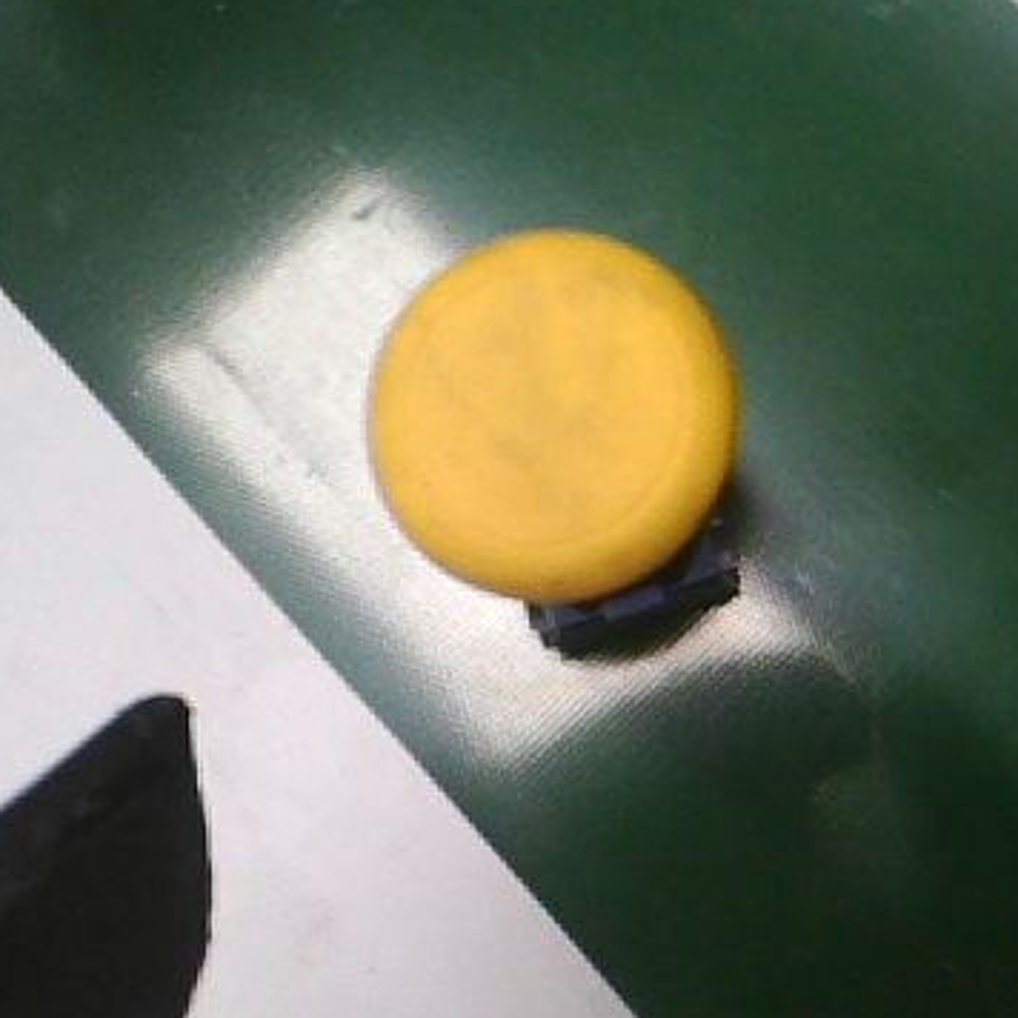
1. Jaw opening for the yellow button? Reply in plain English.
Best guess: 40 mm.
